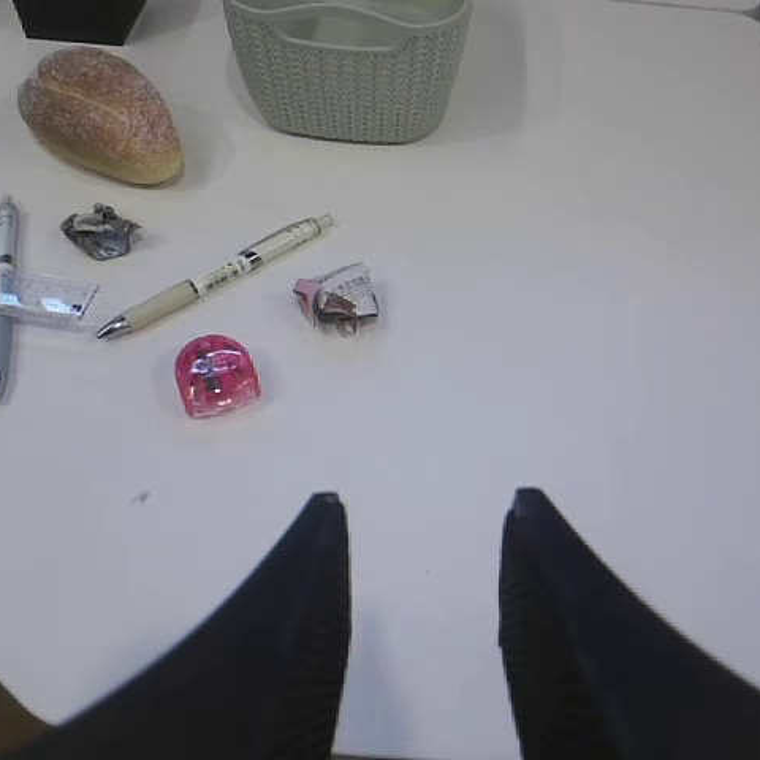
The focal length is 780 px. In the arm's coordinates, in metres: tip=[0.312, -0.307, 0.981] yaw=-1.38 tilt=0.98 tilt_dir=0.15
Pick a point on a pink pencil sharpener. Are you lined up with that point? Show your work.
Pink pencil sharpener: pixel (217, 379)
Going straight down, the gripper lands at: (377, 710)
Offset right in the picture ~ -0.079 m
Offset up in the picture ~ 0.147 m
Picture right, in the arm's axes = (cos(yaw), sin(yaw)) = (cos(-1.38), sin(-1.38)) = (0.190, -0.982)
Picture up, in the arm's axes = (-sin(yaw), cos(yaw)) = (0.982, 0.190)
Move = offset right * picture right + offset up * picture up = -0.079 * (0.190, -0.982) + 0.147 * (0.982, 0.190) = (0.129, 0.106) m
Goal = tip + move = (0.312, -0.307) + (0.129, 0.106) = (0.441, -0.201) m
Distance to move = sqrt(0.129**2 + 0.106**2) = 0.167 m
Lined up (within 0.02 m)? 0.167 >= 0.02, so no
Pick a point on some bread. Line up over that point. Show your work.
Bread: pixel (98, 116)
Going straight down, the gripper lands at: (377, 710)
Offset right in the picture ~ -0.162 m
Offset up in the picture ~ 0.307 m
Picture right, in the arm's axes = (cos(yaw), sin(yaw)) = (cos(-1.38), sin(-1.38)) = (0.190, -0.982)
Picture up, in the arm's axes = (-sin(yaw), cos(yaw)) = (0.982, 0.190)
Move = offset right * picture right + offset up * picture up = -0.162 * (0.190, -0.982) + 0.307 * (0.982, 0.190) = (0.271, 0.217) m
Goal = tip + move = (0.312, -0.307) + (0.271, 0.217) = (0.583, -0.090) m
Distance to move = sqrt(0.271**2 + 0.217**2) = 0.347 m
Lined up before the move (within 0.02 m)? 0.347 >= 0.02, so no
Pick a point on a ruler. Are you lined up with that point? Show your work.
Ruler: pixel (7, 292)
Going straight down, the gripper lands at: (377, 710)
Offset right in the picture ~ -0.196 m
Offset up in the picture ~ 0.205 m
Picture right, in the arm's axes = (cos(yaw), sin(yaw)) = (cos(-1.38), sin(-1.38)) = (0.190, -0.982)
Picture up, in the arm's axes = (-sin(yaw), cos(yaw)) = (0.982, 0.190)
Move = offset right * picture right + offset up * picture up = -0.196 * (0.190, -0.982) + 0.205 * (0.982, 0.190) = (0.164, 0.231) m
Goal = tip + move = (0.312, -0.307) + (0.164, 0.231) = (0.476, -0.076) m
Distance to move = sqrt(0.164**2 + 0.231**2) = 0.283 m
Lined up (within 0.02 m)? 0.283 >= 0.02, so no
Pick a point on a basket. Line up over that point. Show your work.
Basket: pixel (349, 72)
Going straight down, the gripper lands at: (377, 710)
Offset right in the picture ~ -0.022 m
Offset up in the picture ~ 0.348 m
Picture right, in the arm's axes = (cos(yaw), sin(yaw)) = (cos(-1.38), sin(-1.38)) = (0.190, -0.982)
Picture up, in the arm's axes = (-sin(yaw), cos(yaw)) = (0.982, 0.190)
Move = offset right * picture right + offset up * picture up = -0.022 * (0.190, -0.982) + 0.348 * (0.982, 0.190) = (0.338, 0.088) m
Goal = tip + move = (0.312, -0.307) + (0.338, 0.088) = (0.650, -0.219) m
Distance to move = sqrt(0.338**2 + 0.088**2) = 0.349 m
Lined up before the move (within 0.02 m)? 0.349 >= 0.02, so no
